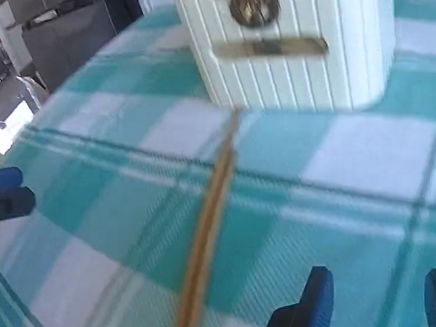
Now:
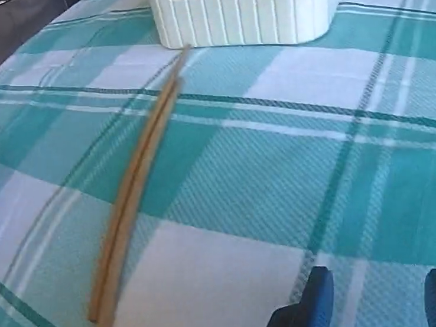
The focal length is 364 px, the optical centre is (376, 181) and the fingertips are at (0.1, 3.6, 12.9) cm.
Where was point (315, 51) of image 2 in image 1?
[371, 120]
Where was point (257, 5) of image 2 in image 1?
[308, 72]
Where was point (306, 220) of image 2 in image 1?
out of view
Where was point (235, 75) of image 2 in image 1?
[290, 149]
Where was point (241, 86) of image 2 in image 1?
[297, 163]
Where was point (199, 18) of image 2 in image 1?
[248, 81]
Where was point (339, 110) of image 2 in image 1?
[398, 200]
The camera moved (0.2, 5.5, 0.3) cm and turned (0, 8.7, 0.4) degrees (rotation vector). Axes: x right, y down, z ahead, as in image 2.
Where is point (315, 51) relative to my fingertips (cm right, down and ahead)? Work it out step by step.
Match in image 1: (371, 120)
Lens distortion: too large to triangulate
Depth by eye ≈ 26.8 cm
Right of the camera ≈ -4.8 cm
Down from the camera ≈ -10.1 cm
Offset = (right, down, depth) - fingertips = (-4.8, -10.1, 26.8) - (0.1, 3.6, 12.9) = (-4.9, -13.7, 13.9) cm
Between the fingers? no
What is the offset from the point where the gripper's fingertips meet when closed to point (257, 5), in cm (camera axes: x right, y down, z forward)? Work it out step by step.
Match in image 1: (308, 72)
Lens distortion: too large to triangulate
Depth by eye ≈ 24.5 cm
Right of the camera ≈ -9.2 cm
Down from the camera ≈ -13.5 cm
Offset = (right, down, depth) - fingertips = (-9.2, -13.5, 24.5) - (0.1, 3.6, 12.9) = (-9.3, -17.1, 11.6) cm
Between the fingers? no
